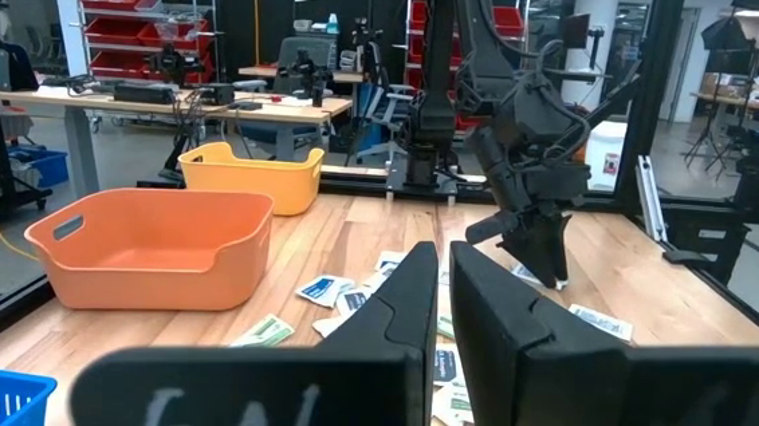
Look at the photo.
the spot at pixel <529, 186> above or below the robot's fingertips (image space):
above
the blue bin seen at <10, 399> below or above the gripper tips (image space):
below
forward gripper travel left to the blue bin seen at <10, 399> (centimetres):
10.0
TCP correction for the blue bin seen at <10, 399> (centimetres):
left by 24.5, down by 14.9
